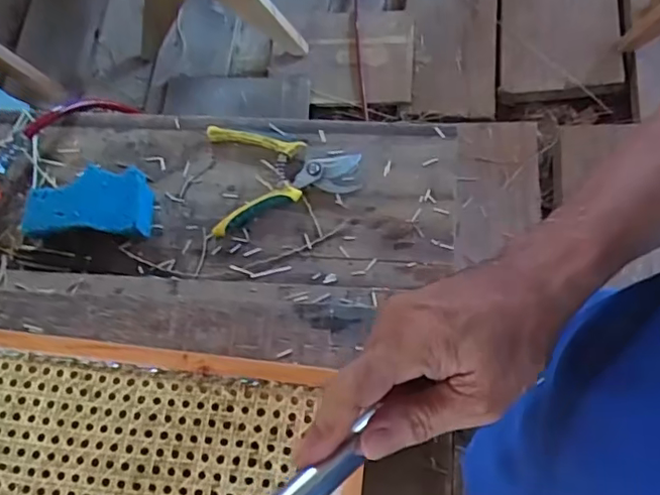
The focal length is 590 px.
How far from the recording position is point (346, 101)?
59.60 inches

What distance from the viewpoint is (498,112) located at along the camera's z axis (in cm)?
158.5

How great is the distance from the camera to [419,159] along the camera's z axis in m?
0.70

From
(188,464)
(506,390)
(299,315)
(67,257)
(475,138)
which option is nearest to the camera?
(506,390)

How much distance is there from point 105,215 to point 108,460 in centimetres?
26.0

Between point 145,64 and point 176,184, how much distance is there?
95.1 cm

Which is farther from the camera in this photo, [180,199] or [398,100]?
[398,100]

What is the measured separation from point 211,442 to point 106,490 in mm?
93

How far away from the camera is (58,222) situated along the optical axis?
0.64 meters

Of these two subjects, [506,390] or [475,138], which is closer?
[506,390]

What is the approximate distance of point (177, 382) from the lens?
52.5cm

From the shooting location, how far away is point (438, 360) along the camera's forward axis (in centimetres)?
29.4

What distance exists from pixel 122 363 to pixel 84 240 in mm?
202

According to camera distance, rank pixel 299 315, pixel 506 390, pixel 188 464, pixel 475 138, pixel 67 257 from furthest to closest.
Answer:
pixel 475 138 → pixel 67 257 → pixel 299 315 → pixel 188 464 → pixel 506 390

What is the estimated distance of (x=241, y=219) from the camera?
67.5cm

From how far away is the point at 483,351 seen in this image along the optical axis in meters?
0.29

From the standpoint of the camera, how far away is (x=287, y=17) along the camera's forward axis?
1.46m

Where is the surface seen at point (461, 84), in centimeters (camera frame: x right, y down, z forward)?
(35.4, -43.9, 159.0)

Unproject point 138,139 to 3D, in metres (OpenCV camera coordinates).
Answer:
(-0.231, -0.130, 0.715)

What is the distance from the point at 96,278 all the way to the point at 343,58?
3.602 ft

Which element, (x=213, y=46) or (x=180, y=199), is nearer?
(x=180, y=199)

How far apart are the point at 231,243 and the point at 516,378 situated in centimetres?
43.9

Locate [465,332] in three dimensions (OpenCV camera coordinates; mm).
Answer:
(68, 42, 295)
